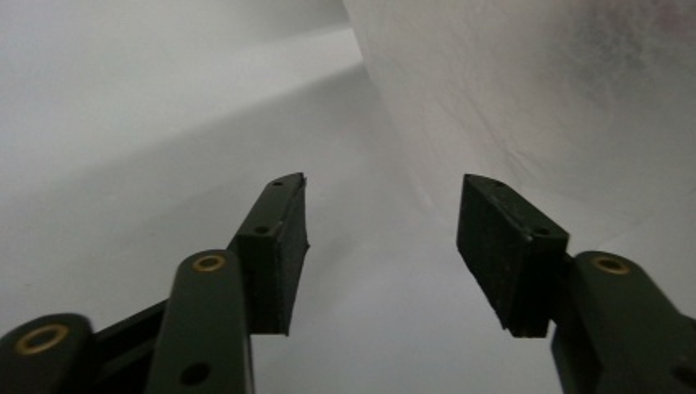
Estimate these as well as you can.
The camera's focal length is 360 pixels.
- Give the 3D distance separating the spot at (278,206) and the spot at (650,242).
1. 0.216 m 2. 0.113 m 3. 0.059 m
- 1.
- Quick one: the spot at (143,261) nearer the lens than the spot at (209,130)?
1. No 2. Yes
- 2.
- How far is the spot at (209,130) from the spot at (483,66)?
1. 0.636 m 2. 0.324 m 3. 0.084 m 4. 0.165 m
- 4.
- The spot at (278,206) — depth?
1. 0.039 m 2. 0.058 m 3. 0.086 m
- 3.
